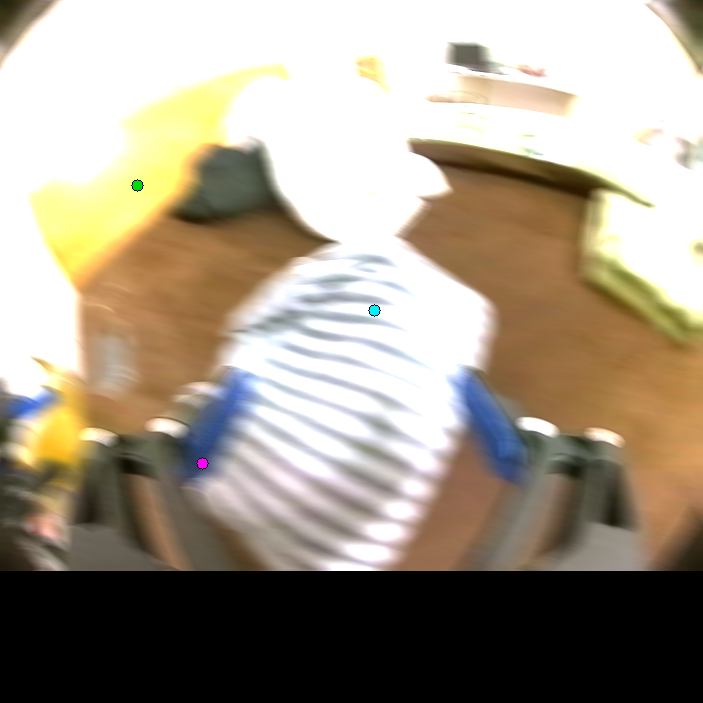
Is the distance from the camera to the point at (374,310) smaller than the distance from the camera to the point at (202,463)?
No.
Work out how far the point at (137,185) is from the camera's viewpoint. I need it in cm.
75.6 centimeters.
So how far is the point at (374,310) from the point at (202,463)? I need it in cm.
15.0 centimeters.
